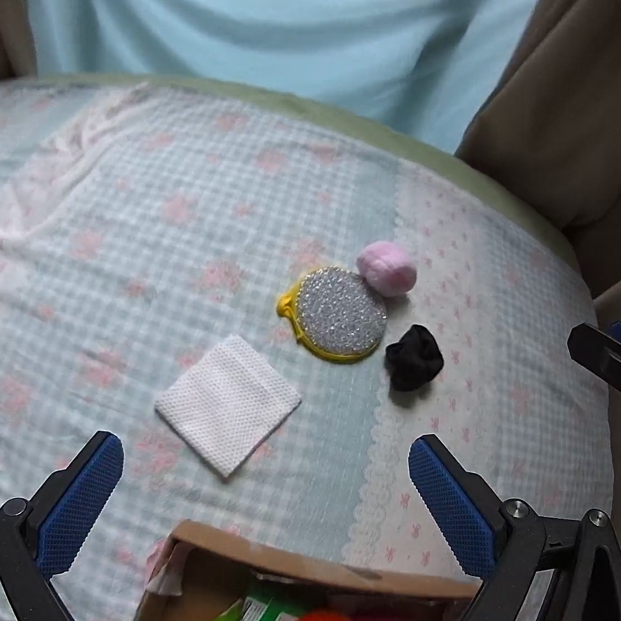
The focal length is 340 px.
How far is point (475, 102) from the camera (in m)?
0.57
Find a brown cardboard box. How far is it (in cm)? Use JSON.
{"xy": [216, 563], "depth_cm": 25.7}
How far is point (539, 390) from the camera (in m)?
0.38
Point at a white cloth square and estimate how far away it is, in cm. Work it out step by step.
Location: (232, 398)
Edge pixels: (187, 442), (267, 363)
Size in the image = √((267 − 187)² + (442 − 363)²) = 112 px
Physical size ≈ 11.0 cm
Distance from the camera = focal length × physical size / size in the image = 340 × 11.0 / 112 = 33.4 cm
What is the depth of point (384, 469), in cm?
32.1
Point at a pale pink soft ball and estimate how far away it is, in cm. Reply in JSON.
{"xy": [385, 265], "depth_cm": 34.6}
